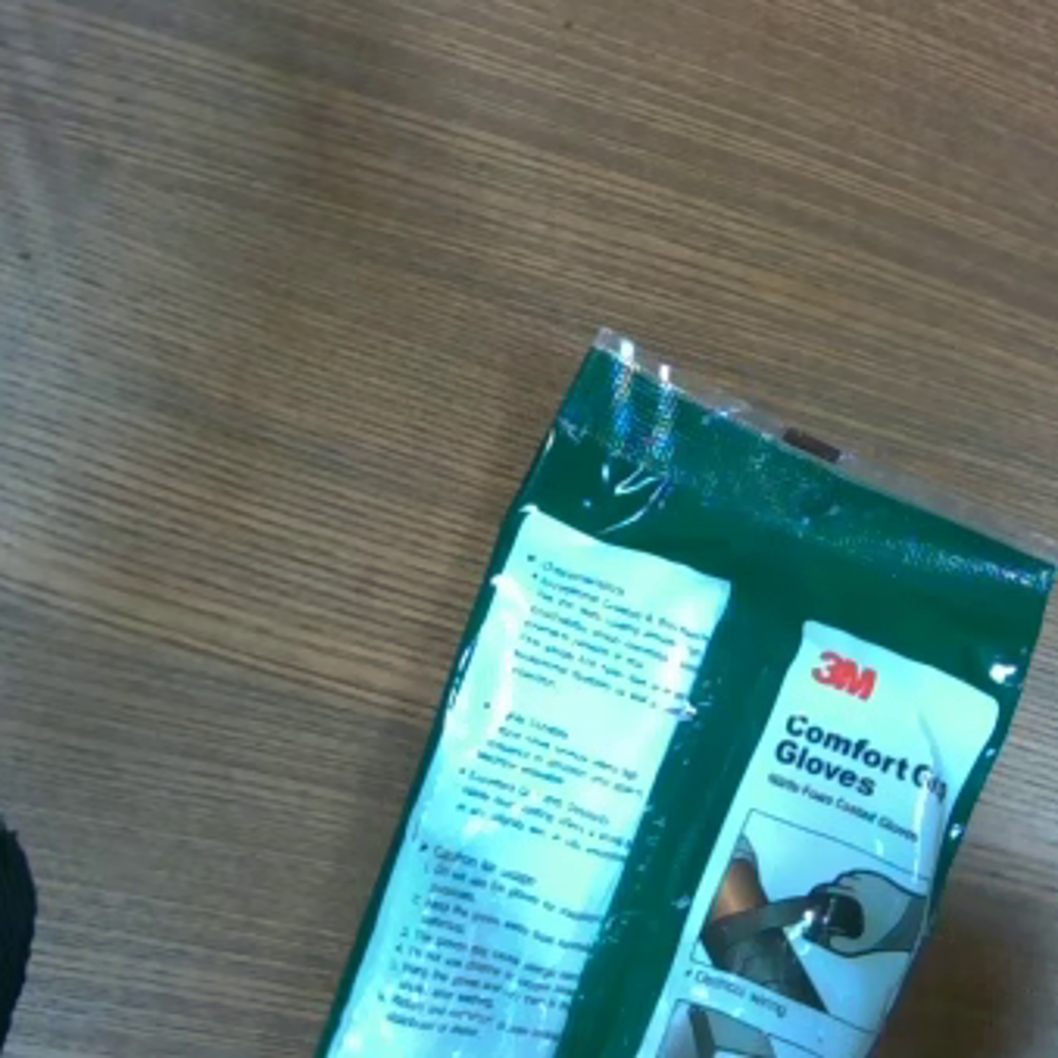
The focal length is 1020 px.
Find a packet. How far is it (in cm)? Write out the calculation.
Position in the image: (731, 694)
Endpoints: (446, 693), (946, 871)
Size in the image = √((946 − 446)² + (871 − 693)²) = 531 px
Actual size ≈ 13.0 cm
Distance = focal length × actual size / size in the image = 1020 × 13.0 / 531 = 25.0 cm
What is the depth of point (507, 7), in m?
0.251
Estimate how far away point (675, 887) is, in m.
0.233
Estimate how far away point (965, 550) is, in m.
0.254
